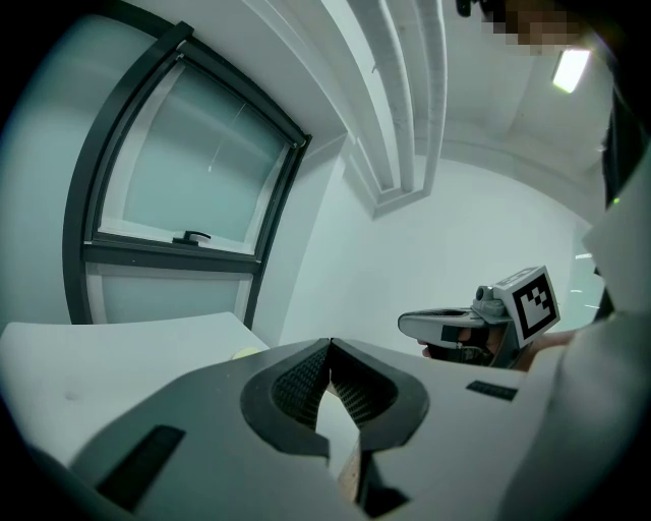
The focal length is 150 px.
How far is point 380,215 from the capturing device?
152.8 cm

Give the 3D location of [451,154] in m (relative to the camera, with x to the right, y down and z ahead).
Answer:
(1.374, -1.183, 1.212)

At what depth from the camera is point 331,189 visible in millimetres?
760

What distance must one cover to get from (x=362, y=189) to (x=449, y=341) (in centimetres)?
126.1

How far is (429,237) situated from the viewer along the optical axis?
50.51 inches

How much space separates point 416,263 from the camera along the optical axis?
1322 millimetres

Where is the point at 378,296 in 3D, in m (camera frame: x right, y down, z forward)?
(0.516, 0.355, 1.457)

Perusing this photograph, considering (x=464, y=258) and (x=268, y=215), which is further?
(x=464, y=258)

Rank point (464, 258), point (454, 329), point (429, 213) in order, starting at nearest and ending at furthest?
1. point (454, 329)
2. point (464, 258)
3. point (429, 213)

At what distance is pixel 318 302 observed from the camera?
1048mm

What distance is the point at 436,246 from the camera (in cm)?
124.5

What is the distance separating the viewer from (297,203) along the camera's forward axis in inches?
31.91

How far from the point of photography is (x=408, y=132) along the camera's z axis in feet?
2.412

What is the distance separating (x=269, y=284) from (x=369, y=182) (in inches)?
46.36

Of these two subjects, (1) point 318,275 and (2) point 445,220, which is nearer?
(1) point 318,275

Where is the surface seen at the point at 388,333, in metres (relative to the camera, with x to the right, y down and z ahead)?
(0.607, 0.719, 1.381)

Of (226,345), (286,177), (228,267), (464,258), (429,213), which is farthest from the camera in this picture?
(429,213)

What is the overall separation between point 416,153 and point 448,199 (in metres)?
0.690

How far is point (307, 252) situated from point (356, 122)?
0.910m

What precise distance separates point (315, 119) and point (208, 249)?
0.879 metres

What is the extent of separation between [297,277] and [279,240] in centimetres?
24.8

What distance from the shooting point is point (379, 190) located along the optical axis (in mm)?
1532

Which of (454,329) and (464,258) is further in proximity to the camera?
(464,258)
